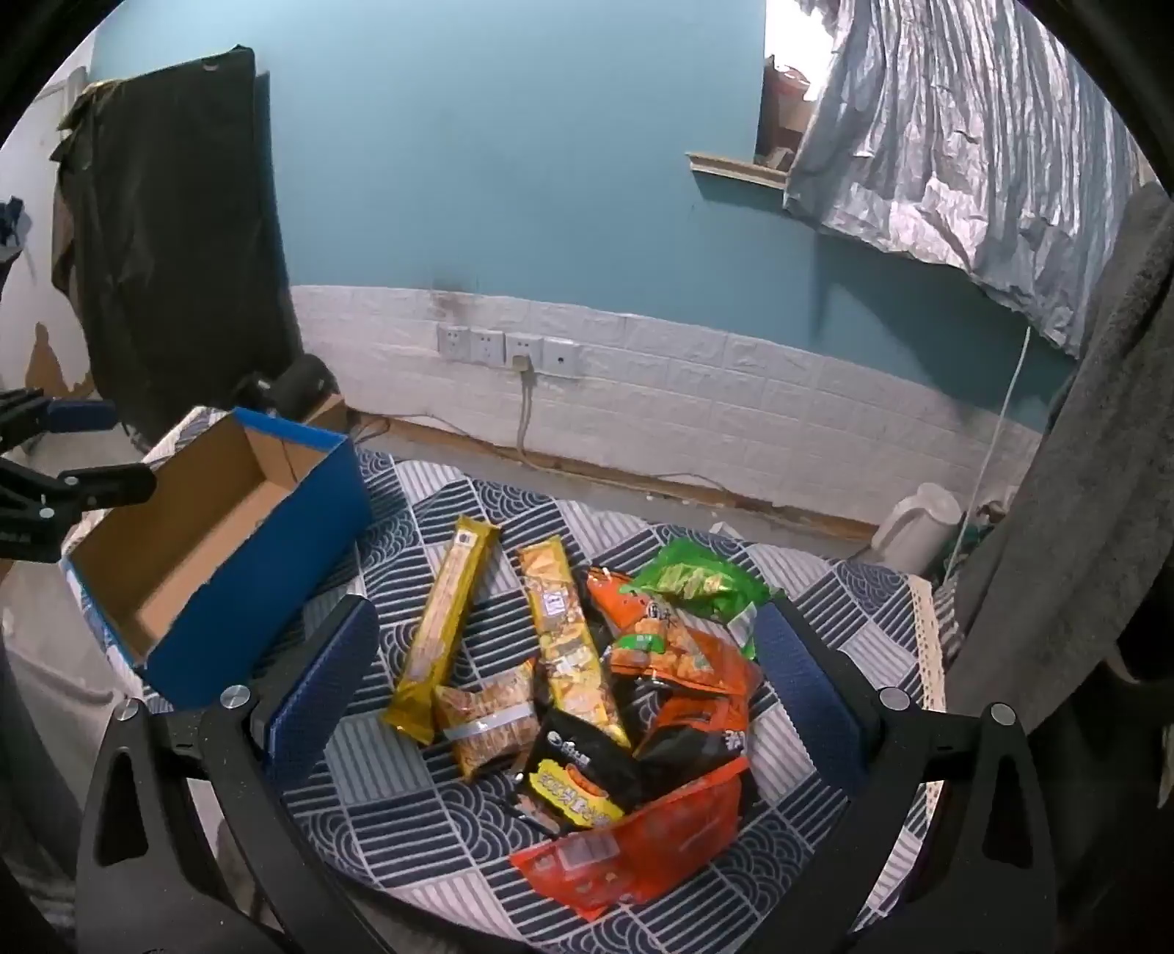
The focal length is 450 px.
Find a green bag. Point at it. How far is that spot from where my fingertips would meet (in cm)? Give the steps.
Where the fingertips would meet: at (572, 599), depth ≈ 12.9 cm
Green bag: at (698, 579), depth ≈ 37.6 cm
Ahead = object depth - fingertip depth = 37.6 - 12.9 = 24.7 cm
Right of the fingertips ≈ 11.2 cm
Down from the fingertips ≈ 5.4 cm
Straight-line distance = sqrt(ahead^2 + right^2 + down^2) = sqrt(24.7^2 + 11.2^2 + 5.4^2) = 27.7 cm
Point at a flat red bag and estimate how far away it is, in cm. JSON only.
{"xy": [638, 843], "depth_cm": 19.3}
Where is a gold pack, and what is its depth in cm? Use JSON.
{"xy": [565, 646], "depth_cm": 33.2}
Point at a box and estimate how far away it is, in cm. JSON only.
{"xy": [279, 587], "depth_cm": 34.3}
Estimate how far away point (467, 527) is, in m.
0.436
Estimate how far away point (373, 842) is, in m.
0.220
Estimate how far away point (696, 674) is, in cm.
26.6
